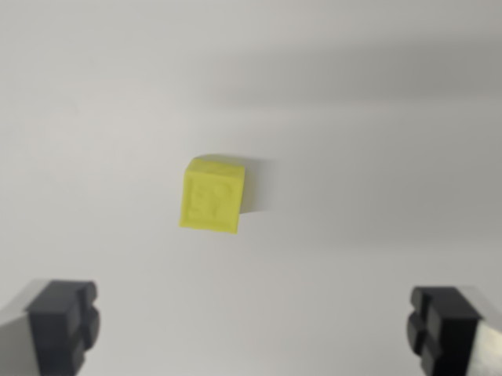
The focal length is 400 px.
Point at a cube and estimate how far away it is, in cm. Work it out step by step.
Position in the image: (213, 188)
Edge pixels: (184, 191), (241, 199)
Size in the image = √((241 - 184)² + (199 - 191)²) = 58 px
Physical size ≈ 5.2 cm
Depth = focal length × physical size / size in the image = 400 × 5.2 / 58 = 35.9 cm
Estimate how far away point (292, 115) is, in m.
0.391
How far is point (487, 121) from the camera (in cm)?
39.4
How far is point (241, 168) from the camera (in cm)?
39.3
